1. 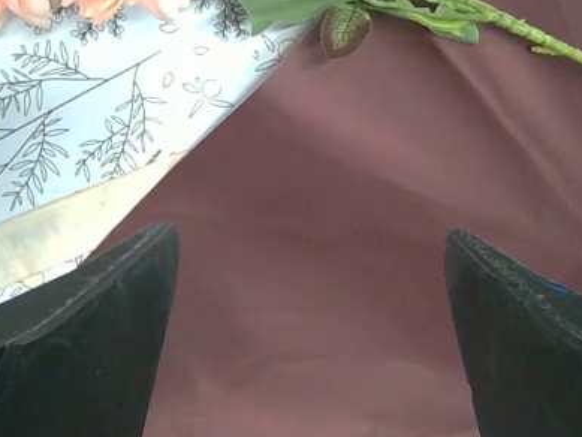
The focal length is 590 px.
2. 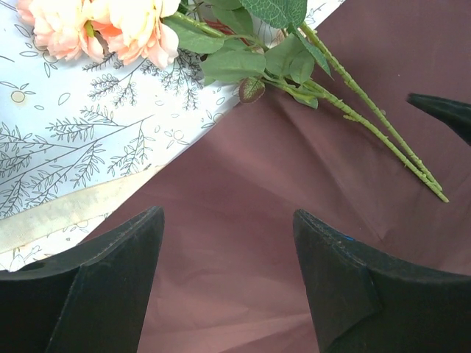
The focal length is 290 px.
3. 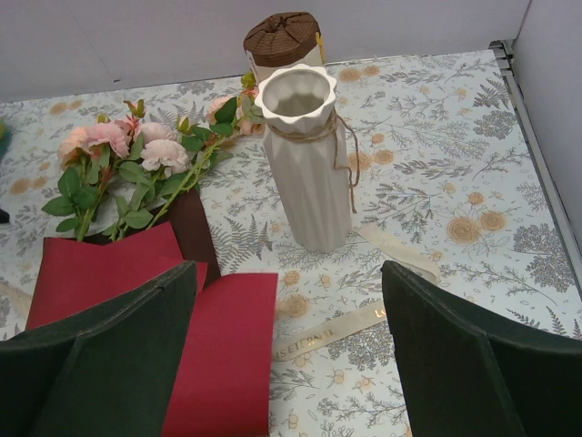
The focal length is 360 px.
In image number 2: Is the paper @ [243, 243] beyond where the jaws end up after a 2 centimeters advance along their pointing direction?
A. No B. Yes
B.
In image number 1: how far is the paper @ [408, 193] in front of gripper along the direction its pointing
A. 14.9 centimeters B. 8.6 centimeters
B.
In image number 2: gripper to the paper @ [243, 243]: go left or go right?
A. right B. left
A.
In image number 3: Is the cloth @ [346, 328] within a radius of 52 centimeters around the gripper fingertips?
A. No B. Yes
B.
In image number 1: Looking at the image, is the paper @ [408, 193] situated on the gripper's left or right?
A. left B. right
B.
